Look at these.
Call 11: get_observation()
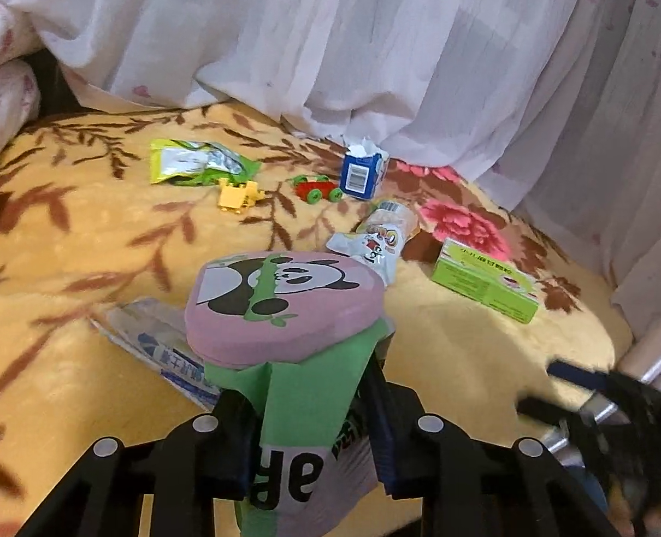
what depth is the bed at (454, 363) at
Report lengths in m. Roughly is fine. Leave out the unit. 0.26
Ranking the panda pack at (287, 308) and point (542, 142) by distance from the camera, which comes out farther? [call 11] point (542, 142)
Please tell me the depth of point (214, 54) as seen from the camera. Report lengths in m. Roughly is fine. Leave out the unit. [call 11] 0.48
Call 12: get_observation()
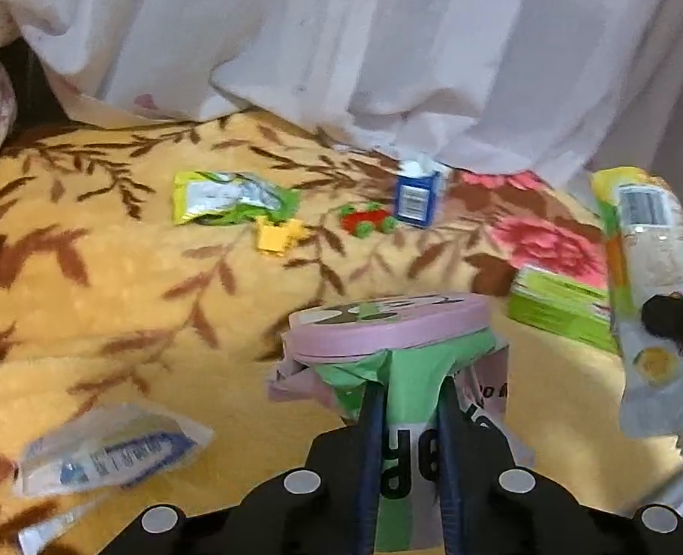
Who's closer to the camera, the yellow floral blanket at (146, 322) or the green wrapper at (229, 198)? yellow floral blanket
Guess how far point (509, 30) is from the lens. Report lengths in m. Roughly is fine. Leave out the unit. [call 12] 0.62
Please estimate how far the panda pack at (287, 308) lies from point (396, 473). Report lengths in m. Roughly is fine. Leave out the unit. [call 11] 0.05
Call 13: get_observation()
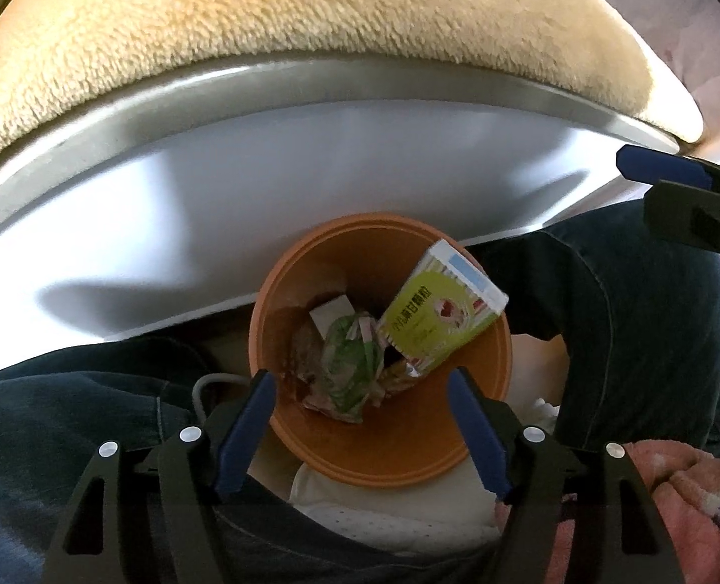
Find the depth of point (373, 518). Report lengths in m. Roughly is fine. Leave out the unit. 0.20
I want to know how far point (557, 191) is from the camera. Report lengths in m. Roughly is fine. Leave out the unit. 0.35
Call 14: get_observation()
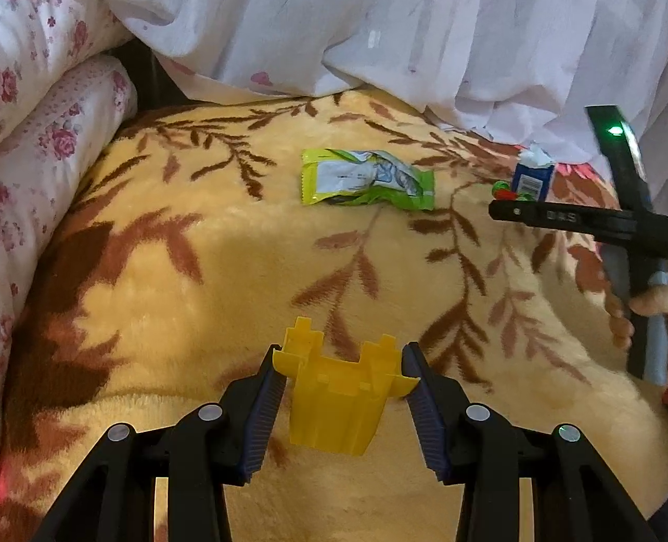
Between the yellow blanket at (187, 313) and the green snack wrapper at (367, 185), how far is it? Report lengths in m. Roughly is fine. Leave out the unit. 0.18
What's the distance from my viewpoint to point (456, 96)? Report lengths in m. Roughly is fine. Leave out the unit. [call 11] 0.66
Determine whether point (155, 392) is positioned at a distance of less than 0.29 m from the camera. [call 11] yep
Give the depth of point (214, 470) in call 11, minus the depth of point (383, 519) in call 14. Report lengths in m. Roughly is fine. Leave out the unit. -0.05
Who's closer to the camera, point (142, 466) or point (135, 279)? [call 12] point (142, 466)
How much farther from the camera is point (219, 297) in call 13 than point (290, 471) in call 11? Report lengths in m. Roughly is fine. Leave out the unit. 0.27
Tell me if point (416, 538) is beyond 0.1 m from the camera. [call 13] yep
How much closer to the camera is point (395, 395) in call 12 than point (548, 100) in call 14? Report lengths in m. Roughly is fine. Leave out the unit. 0.29
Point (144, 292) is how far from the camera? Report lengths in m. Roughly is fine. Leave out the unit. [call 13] 0.25
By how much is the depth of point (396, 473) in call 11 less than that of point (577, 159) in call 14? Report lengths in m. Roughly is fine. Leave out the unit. 0.44
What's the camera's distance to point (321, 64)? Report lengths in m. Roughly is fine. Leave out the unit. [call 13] 0.07
